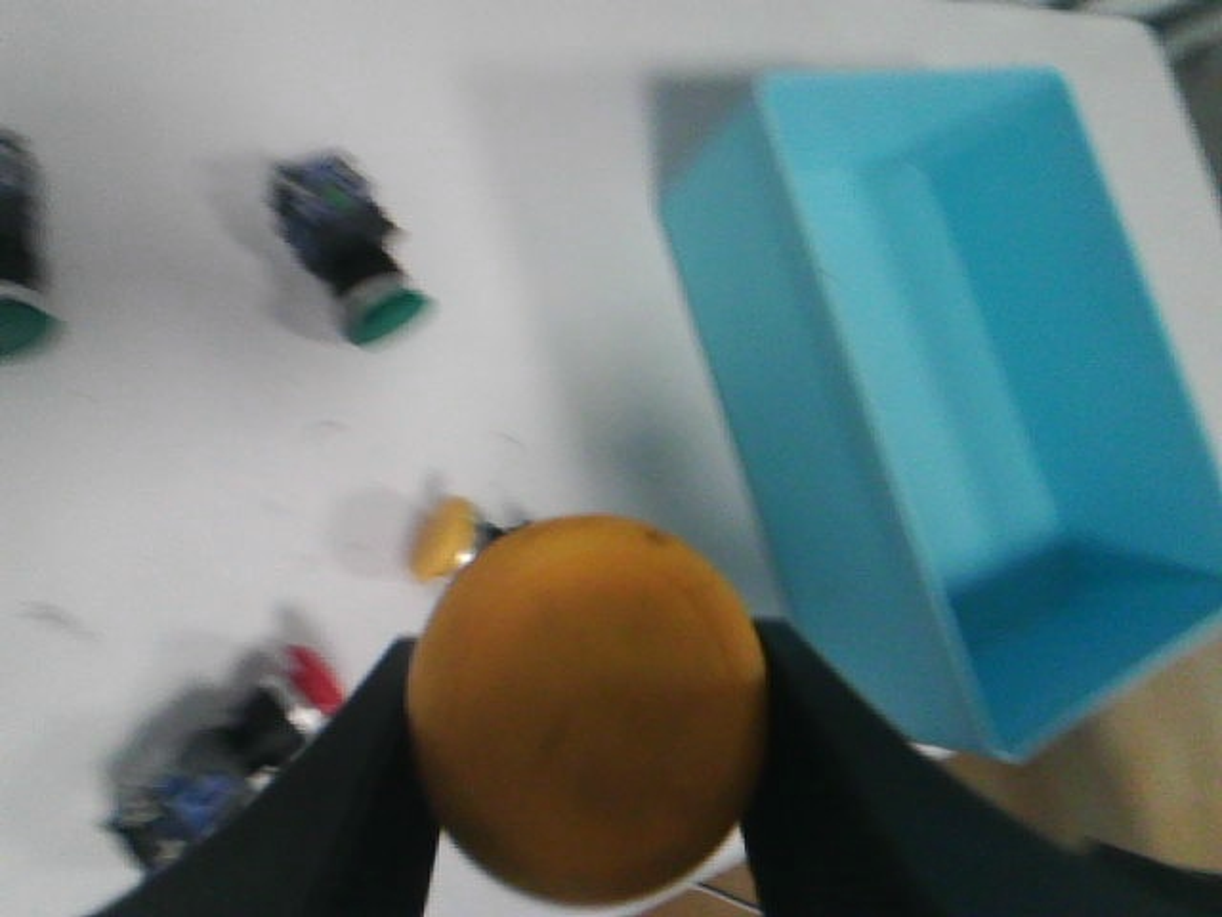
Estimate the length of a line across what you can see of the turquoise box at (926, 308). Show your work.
True span ≈ 30.2 cm
Edge pixels: (849, 72), (1063, 726)
Span in pixels = √((1063 - 849)² + (726 - 72)²) = 688 px
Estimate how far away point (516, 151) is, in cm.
46.2
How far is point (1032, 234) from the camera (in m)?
0.57
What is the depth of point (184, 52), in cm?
39.2
